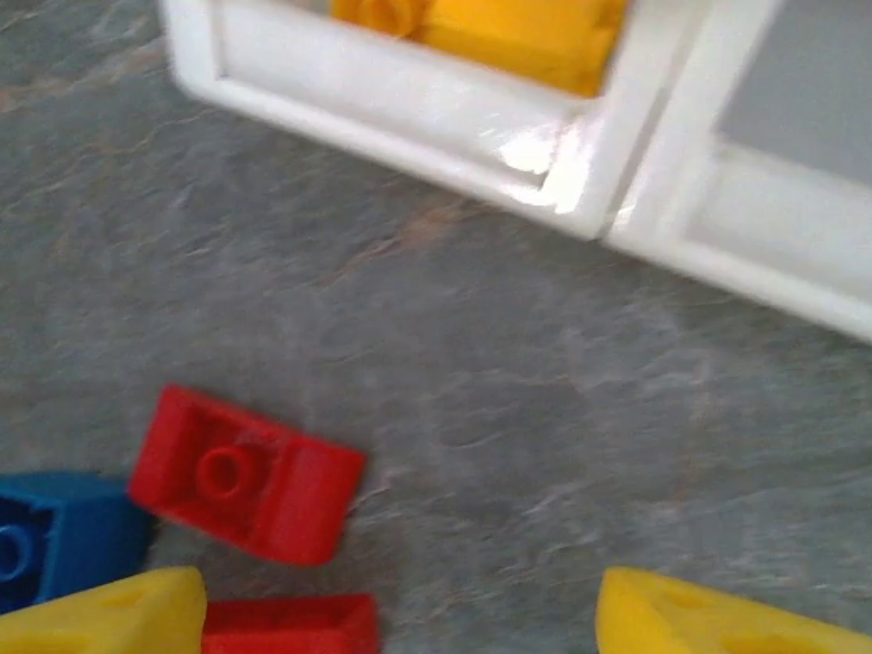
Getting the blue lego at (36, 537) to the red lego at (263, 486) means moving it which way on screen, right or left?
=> right
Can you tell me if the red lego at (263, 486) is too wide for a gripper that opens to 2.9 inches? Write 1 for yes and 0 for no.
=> 0
